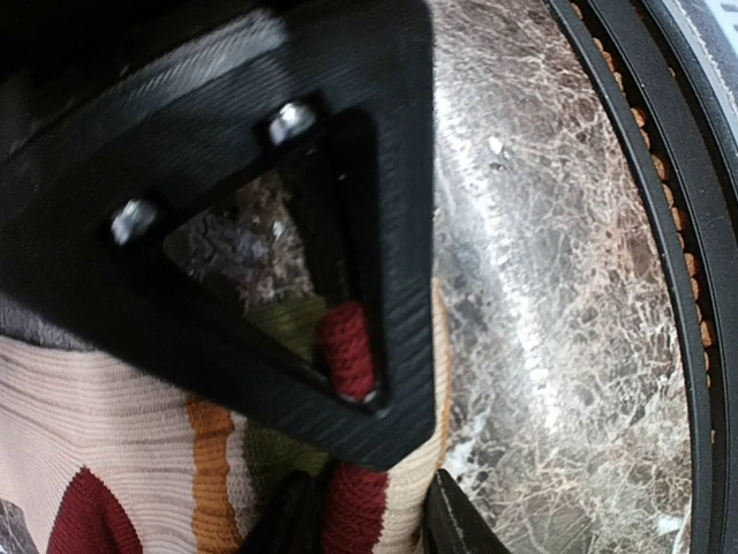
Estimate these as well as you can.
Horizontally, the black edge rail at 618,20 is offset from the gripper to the right.
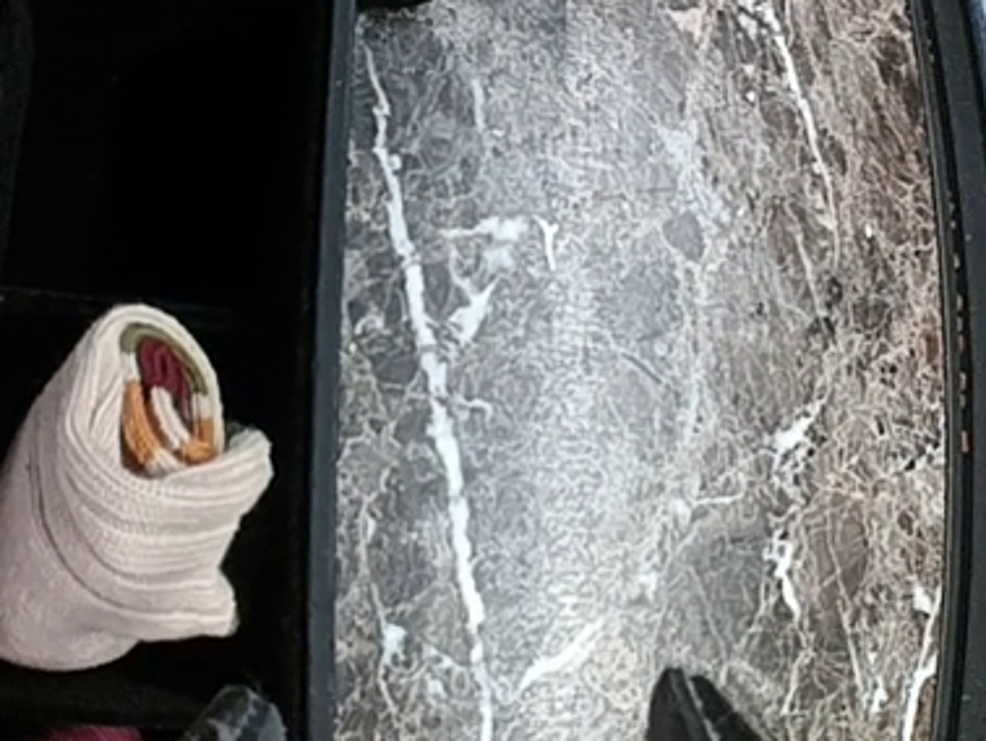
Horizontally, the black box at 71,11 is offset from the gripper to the left.
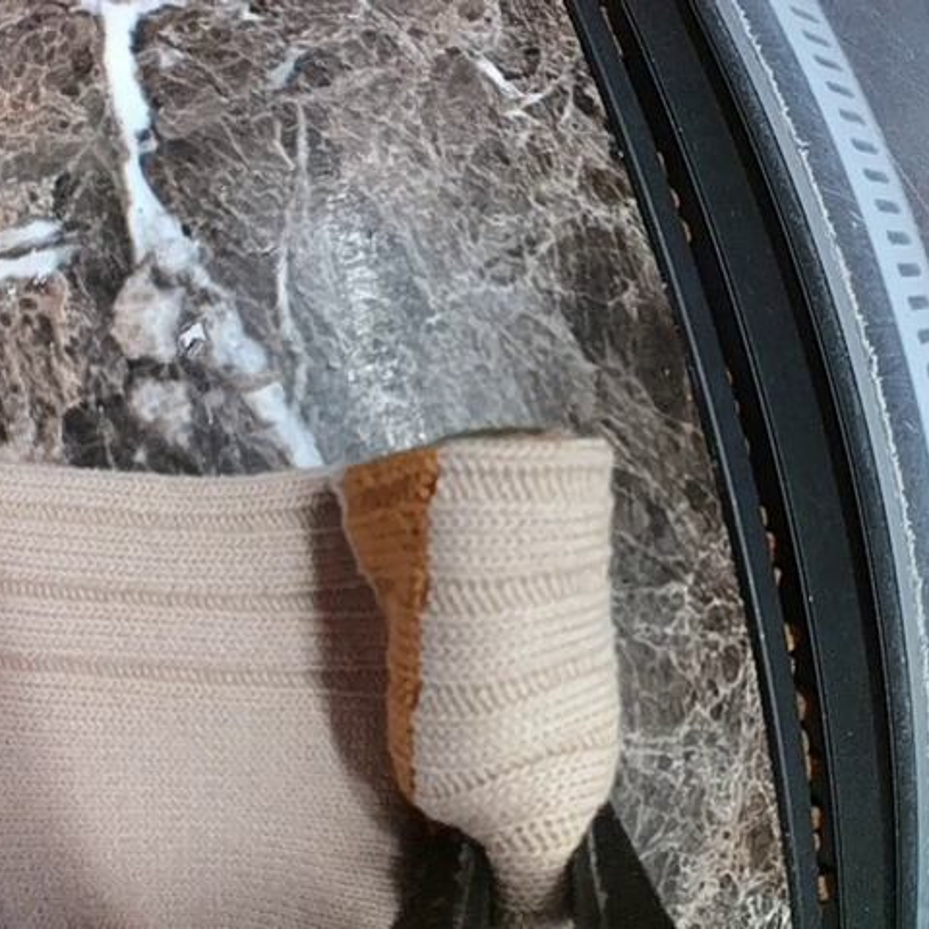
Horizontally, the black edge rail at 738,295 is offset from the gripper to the right.
